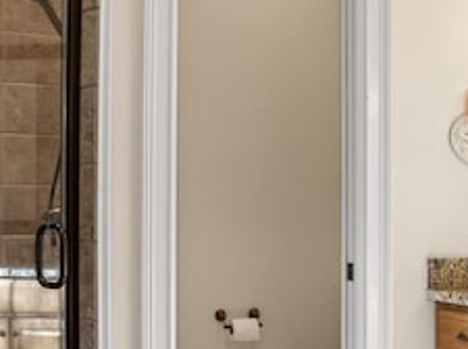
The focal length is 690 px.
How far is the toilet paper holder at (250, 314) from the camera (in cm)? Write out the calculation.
Endpoints: (215, 319), (261, 318)
Real size ≈ 22.3 cm
Size in pixels = √((261 - 215)² + (319 - 318)²) = 46 px
Depth = focal length × real size / size in pixels = 690 × 22.3 / 46 = 334.5 cm
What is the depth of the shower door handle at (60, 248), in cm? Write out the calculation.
Endpoints: (50, 221), (50, 290)
Real size ≈ 19.8 cm
Size in pixels = 290 - 221 = 69 px
Depth = focal length × real size / size in pixels = 690 × 19.8 / 69 = 198.0 cm
